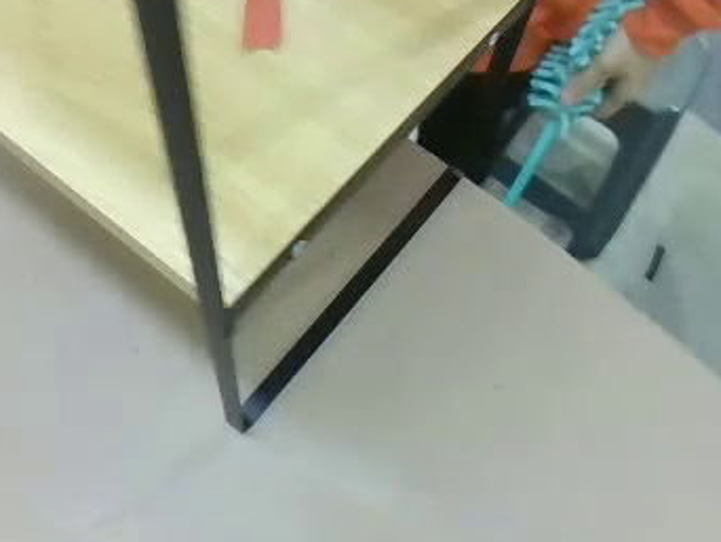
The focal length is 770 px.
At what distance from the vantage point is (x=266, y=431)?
1.273ft

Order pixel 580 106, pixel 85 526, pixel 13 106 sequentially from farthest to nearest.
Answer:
1. pixel 580 106
2. pixel 85 526
3. pixel 13 106

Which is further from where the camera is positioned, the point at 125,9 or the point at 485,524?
the point at 485,524

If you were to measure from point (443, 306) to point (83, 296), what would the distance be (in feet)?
0.662

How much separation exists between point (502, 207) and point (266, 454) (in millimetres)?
194

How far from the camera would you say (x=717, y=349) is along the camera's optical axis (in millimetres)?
1239

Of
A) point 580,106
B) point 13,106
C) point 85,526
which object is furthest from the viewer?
point 580,106

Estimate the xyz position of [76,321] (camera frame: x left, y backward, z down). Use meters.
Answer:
(0.158, -0.410, 0.027)

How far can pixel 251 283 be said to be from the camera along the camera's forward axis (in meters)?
0.246

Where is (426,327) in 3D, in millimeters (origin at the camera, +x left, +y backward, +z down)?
(-36, -411, 30)

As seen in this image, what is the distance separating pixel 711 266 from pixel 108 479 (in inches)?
47.85

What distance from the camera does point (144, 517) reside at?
1.209 feet

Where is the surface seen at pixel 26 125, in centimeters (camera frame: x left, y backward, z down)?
(12.4, -26.8, -5.7)

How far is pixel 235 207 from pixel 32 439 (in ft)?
0.711

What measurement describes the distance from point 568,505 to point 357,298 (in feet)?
0.514

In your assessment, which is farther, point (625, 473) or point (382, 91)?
point (625, 473)

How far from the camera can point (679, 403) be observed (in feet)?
1.294

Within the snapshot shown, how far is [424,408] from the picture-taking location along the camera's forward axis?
1.291 ft

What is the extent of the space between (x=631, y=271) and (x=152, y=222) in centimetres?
116.8

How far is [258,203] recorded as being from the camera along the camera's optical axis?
0.838 feet

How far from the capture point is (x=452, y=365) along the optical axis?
40.3cm

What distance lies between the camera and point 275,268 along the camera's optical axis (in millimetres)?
254

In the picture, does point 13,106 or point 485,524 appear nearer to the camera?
point 13,106
